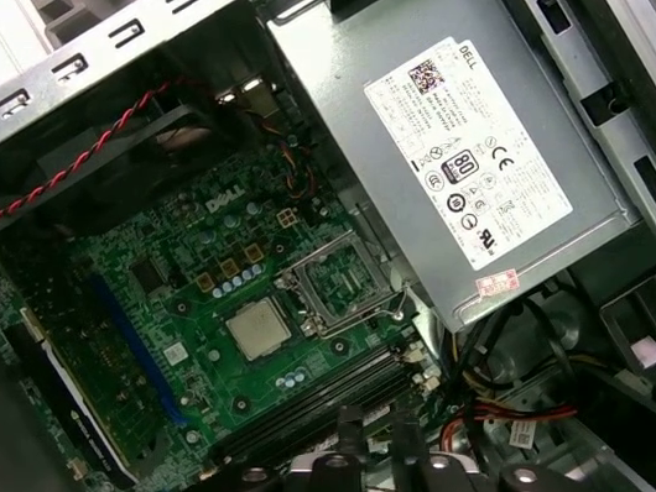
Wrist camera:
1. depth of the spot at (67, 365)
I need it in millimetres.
Estimated at 256 mm.
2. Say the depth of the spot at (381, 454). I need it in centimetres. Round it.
Approximately 32 cm.
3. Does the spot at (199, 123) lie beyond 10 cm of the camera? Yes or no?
Yes
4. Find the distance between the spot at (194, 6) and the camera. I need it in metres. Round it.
Roughly 0.16 m.
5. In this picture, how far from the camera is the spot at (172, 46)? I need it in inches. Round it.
Maybe 7 in.
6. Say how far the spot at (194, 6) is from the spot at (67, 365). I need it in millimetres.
It's about 192 mm.
